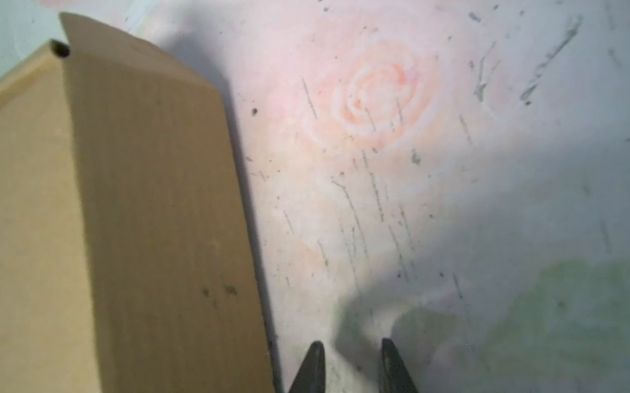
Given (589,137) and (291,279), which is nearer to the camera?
(589,137)

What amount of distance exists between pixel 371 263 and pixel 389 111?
53 millimetres

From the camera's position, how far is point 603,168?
7.0 centimetres

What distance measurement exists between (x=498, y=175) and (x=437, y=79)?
0.125 feet

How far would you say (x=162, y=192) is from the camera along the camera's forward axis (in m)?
0.101

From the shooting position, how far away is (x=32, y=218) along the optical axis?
9.6cm

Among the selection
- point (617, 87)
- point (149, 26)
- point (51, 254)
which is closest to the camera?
point (617, 87)

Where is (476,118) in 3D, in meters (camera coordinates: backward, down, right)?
(-0.087, -0.025, 0.055)

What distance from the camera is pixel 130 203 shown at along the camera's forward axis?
94mm

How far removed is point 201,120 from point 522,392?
0.480 feet

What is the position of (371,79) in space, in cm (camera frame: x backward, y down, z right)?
(-10.5, -4.3, 2.3)

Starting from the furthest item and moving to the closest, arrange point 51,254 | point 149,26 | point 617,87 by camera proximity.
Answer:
point 149,26, point 51,254, point 617,87

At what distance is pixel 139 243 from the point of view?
92 millimetres

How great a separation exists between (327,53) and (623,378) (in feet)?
0.456

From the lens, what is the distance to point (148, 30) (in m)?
0.166

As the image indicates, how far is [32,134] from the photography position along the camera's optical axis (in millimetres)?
98

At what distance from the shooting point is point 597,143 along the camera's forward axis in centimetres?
7.2

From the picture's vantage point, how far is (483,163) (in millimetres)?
85

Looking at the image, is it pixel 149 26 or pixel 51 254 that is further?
pixel 149 26

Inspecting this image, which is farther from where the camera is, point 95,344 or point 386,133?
point 386,133

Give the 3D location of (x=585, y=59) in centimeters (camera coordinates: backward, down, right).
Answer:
(-7.4, -3.9, 8.3)

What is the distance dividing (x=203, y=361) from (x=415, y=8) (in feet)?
0.456

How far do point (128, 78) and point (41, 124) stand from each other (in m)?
0.028
